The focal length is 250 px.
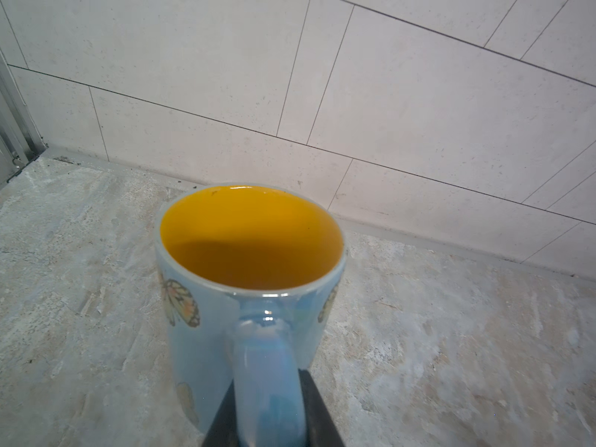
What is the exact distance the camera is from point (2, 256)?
0.18 metres

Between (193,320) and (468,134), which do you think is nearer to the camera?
(193,320)

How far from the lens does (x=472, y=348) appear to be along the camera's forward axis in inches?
10.97

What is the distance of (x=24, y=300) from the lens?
168mm

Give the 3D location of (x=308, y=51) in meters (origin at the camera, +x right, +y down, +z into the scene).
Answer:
(0.008, -0.151, 0.248)

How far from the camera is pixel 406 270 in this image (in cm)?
32.4

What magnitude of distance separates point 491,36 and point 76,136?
1.480 ft

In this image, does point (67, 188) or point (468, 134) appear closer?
point (67, 188)

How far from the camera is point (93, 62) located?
241mm

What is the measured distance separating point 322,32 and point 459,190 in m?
0.25

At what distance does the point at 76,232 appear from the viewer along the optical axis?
0.22 metres

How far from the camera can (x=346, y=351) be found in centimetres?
23.0

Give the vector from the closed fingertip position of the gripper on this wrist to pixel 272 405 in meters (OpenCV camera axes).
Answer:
(0.006, -0.011, -0.027)

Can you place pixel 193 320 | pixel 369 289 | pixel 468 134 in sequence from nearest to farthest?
pixel 193 320, pixel 369 289, pixel 468 134

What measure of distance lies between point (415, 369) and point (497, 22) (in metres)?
0.29

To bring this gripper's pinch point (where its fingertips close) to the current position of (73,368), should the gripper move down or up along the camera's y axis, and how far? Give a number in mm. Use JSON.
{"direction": "down", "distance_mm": 40}

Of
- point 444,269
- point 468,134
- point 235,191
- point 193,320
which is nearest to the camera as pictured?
point 193,320

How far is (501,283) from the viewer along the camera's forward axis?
0.37 meters

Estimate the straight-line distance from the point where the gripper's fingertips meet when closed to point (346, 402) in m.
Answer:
0.15

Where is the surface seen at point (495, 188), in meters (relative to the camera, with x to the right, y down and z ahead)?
(0.248, -0.040, 0.355)

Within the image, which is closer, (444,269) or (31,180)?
(31,180)

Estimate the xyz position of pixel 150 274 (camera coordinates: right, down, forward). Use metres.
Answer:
(-0.137, 0.044, 0.214)

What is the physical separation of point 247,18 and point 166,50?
0.280 ft

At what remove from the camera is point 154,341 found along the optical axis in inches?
7.14

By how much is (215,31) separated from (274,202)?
0.19 m

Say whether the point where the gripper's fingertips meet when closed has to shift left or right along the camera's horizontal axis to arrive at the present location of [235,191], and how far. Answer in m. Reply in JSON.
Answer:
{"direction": "left", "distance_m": 0.023}

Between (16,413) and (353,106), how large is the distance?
0.36 metres
